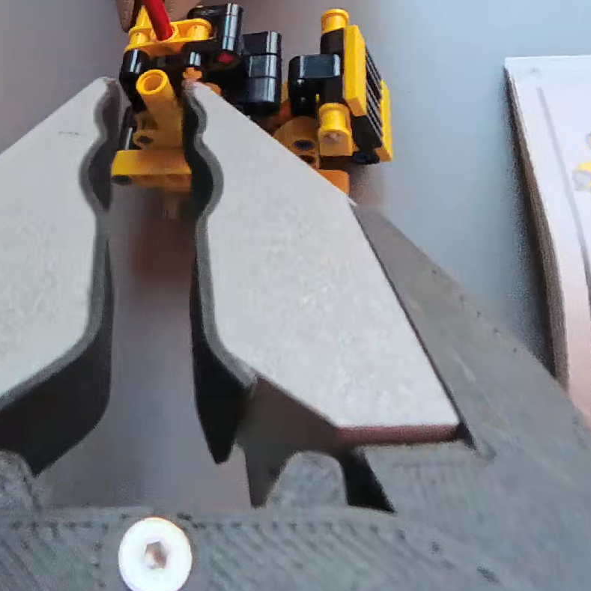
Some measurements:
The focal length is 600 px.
Input: Pixel (x=137, y=291) and pixel (x=61, y=346): which is further from the camera?
Output: I'd go with pixel (x=137, y=291).
Input: Depth of pixel (x=437, y=320) minus depth of pixel (x=449, y=575)?
Output: Something like 2.6 cm.
Input: How much distance separates the camera from pixel (x=419, y=94)?
Output: 19.4 cm, roughly.
Input: what depth is pixel (x=358, y=237) at
Output: Its depth is about 9.4 cm.
Input: depth of pixel (x=44, y=151)
Output: I'd estimate 9.6 cm.
Input: If I drew a straight line from pixel (x=437, y=320) to pixel (x=419, y=94), how long would it be?
Output: Roughly 12.9 cm.
Input: How far is pixel (x=358, y=237) from pixel (x=449, y=575)?
Output: Approximately 4.6 cm.
